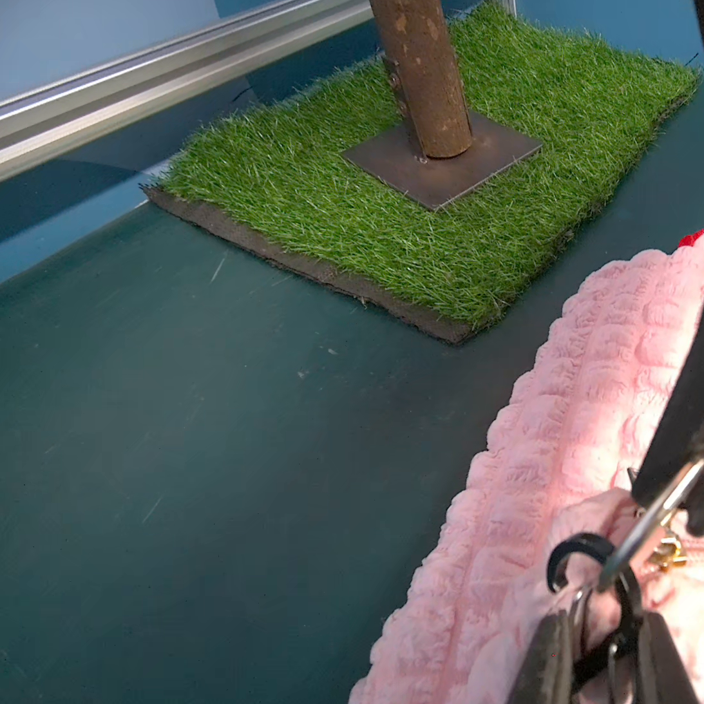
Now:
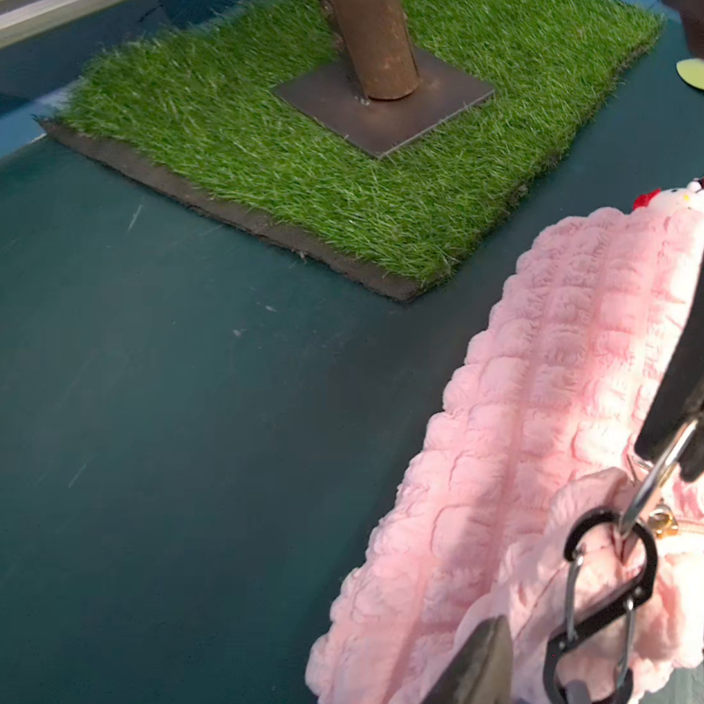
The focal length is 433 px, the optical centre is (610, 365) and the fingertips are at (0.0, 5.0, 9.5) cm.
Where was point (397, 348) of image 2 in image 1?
[448, 388]
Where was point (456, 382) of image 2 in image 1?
[500, 421]
